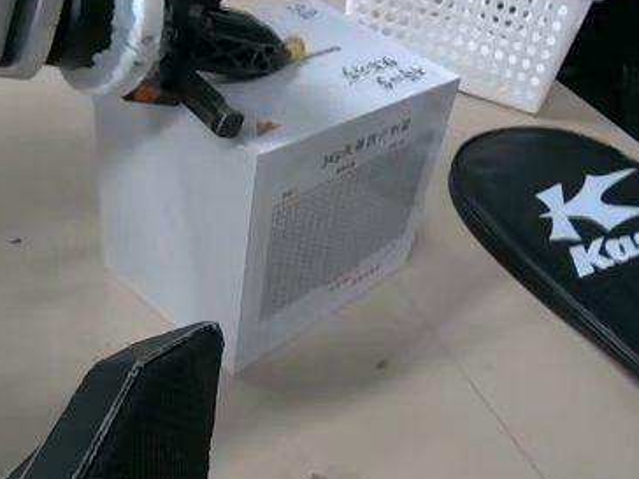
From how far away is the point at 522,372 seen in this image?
1.423ft

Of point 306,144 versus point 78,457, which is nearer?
point 78,457

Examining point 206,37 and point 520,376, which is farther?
point 520,376

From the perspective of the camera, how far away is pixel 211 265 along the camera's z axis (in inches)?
13.85

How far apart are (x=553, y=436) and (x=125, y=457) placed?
14.72 inches

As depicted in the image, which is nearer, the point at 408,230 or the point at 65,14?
the point at 65,14

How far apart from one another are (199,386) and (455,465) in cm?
30.6

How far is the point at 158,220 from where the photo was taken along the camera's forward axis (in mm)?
369

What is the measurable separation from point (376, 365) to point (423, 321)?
0.056 m

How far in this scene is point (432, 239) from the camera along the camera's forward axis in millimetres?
524

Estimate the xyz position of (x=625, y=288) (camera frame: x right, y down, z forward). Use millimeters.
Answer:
(216, 34, 470)

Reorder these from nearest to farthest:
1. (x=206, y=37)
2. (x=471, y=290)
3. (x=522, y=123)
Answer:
1. (x=206, y=37)
2. (x=471, y=290)
3. (x=522, y=123)

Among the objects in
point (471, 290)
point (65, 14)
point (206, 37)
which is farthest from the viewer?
point (471, 290)

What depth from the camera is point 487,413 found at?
1.314 feet

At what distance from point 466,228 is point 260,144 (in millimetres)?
280

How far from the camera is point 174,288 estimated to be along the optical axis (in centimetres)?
38.6

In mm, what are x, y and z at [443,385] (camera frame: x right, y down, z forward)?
(75, 89, 413)

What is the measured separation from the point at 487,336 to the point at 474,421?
0.076 meters

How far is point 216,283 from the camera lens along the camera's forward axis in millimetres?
354

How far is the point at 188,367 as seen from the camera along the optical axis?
0.088 m

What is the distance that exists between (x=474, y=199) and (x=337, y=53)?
0.191m

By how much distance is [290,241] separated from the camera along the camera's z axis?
13.91 inches

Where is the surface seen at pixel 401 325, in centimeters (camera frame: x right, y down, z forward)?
(5.3, 5.6, 44.6)
